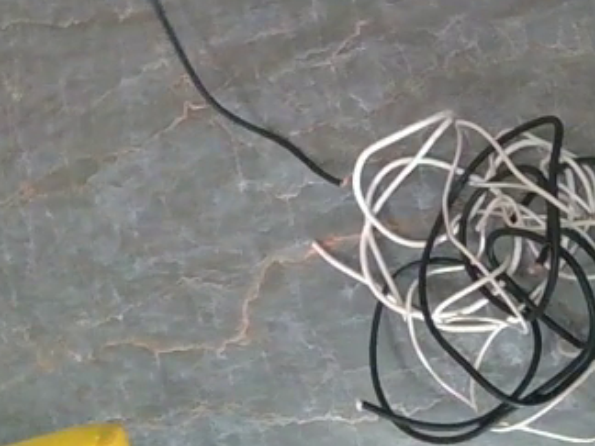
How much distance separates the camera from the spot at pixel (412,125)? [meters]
0.325 m.
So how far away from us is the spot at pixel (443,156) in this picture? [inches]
12.5 in.
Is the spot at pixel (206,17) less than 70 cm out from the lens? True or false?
True.
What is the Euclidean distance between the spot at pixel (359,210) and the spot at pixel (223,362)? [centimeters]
11.1 cm.
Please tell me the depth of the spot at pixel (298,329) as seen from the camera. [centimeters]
36.0 cm.
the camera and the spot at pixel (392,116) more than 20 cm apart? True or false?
True.
